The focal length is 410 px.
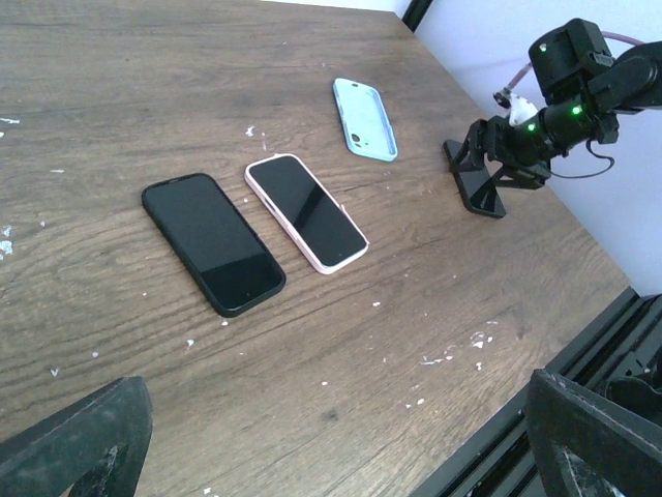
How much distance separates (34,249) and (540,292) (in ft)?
1.875

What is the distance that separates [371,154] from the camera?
0.556 m

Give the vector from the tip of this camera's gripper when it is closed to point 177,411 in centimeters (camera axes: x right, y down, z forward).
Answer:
(-11.9, 8.5, 20.7)

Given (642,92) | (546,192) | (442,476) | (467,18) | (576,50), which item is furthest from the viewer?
(467,18)

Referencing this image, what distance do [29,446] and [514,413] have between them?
46.0cm

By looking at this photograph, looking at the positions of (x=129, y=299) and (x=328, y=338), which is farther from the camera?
(x=328, y=338)

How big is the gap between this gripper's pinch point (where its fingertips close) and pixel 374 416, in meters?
0.291

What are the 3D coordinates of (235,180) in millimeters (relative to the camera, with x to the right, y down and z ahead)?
(-109, -78, 443)

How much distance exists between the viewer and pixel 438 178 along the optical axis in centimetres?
59.5

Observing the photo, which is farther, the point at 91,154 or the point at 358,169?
the point at 358,169

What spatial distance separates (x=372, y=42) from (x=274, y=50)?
229 millimetres

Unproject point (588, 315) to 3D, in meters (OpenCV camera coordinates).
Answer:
(0.355, 0.089, 0.564)

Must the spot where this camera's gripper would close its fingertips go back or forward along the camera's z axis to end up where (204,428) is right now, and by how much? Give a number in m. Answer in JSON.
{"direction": "forward", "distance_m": 0.208}

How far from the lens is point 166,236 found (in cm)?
36.9

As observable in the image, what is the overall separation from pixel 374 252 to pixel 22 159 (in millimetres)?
354

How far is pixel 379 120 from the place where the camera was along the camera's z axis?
0.607 meters

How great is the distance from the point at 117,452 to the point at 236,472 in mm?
247

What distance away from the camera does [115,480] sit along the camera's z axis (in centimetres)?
8.1

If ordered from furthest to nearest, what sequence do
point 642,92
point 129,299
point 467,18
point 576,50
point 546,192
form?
point 467,18, point 546,192, point 576,50, point 642,92, point 129,299

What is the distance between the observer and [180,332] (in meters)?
0.334

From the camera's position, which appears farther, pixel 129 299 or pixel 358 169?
pixel 358 169

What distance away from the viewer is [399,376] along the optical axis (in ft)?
1.291

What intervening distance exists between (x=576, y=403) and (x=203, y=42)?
61.5 cm

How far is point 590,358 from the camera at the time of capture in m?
0.522

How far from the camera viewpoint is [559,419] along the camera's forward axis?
3.19 inches

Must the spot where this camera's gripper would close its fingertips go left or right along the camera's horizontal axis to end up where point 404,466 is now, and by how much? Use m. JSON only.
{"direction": "right", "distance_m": 0.060}

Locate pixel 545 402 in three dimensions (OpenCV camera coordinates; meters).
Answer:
(0.045, 0.032, 0.086)
